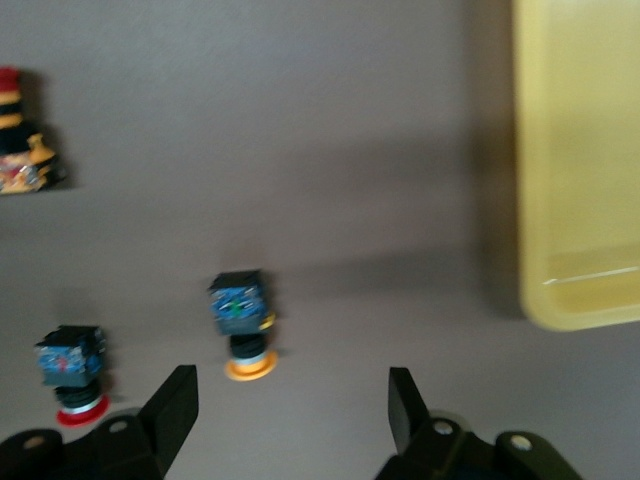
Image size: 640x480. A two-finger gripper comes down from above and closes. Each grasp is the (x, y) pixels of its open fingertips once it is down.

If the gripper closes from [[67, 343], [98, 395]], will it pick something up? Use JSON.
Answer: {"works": false, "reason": "too_narrow"}

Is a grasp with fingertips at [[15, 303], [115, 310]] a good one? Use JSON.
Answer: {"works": false, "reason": "misses"}

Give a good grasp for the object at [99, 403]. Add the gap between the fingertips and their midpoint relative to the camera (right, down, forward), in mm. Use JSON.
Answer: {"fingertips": [[31, 348], [124, 349]], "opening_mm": 80, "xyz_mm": [-203, 90, 318]}

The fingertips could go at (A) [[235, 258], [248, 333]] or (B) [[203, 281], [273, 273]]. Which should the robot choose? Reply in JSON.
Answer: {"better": "B", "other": "blocked"}

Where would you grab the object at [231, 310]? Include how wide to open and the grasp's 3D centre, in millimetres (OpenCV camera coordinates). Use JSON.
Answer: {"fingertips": [[208, 304], [280, 296]], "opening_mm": 57, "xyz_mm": [-60, 45, 297]}

